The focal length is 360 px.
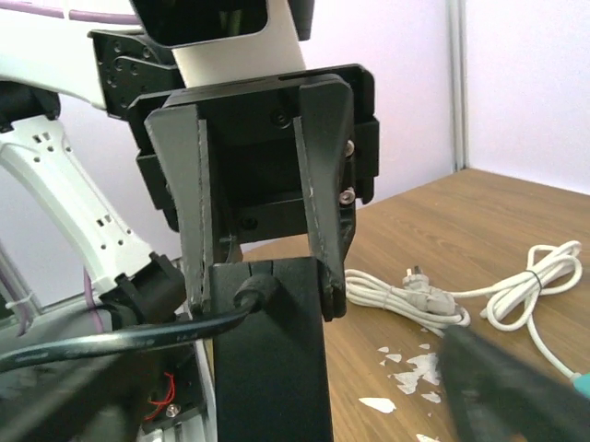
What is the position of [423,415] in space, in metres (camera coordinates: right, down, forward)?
(0.121, 0.184, 0.339)

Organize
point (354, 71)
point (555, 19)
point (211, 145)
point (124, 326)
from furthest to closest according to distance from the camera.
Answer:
1. point (555, 19)
2. point (124, 326)
3. point (354, 71)
4. point (211, 145)

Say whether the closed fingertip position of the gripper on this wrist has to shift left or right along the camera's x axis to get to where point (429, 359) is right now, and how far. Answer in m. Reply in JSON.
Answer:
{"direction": "right", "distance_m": 0.146}

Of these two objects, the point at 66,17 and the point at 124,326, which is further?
the point at 124,326

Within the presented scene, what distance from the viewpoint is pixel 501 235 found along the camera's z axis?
588 mm

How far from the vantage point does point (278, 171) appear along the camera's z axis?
0.447ft

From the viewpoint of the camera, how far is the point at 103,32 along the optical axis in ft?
0.77

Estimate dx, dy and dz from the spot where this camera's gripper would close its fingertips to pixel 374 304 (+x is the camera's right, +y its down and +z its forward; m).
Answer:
(0.104, 0.077, 0.386)

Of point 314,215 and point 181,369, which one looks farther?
point 181,369

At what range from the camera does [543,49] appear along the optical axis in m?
0.65

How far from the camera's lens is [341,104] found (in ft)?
0.40

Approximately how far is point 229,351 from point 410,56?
86.0 centimetres

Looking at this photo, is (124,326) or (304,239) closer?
(124,326)

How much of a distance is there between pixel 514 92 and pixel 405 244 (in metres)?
0.41

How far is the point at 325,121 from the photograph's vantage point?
0.382 feet

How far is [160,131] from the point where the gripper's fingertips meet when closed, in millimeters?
81

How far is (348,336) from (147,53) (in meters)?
0.38

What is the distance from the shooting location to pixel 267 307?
0.08 meters

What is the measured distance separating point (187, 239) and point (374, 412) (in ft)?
1.09

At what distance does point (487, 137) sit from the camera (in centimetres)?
84.0

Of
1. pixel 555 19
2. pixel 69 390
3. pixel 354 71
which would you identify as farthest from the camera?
pixel 555 19

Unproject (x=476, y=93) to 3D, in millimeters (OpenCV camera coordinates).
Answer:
(415, -298, 826)

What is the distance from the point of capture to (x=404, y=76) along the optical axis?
803 mm

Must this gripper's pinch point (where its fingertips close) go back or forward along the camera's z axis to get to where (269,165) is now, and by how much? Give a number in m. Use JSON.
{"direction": "forward", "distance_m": 0.040}

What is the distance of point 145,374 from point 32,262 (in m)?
0.73

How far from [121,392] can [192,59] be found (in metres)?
0.12

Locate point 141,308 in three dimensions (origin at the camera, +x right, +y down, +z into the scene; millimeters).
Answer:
(-168, 93, 388)
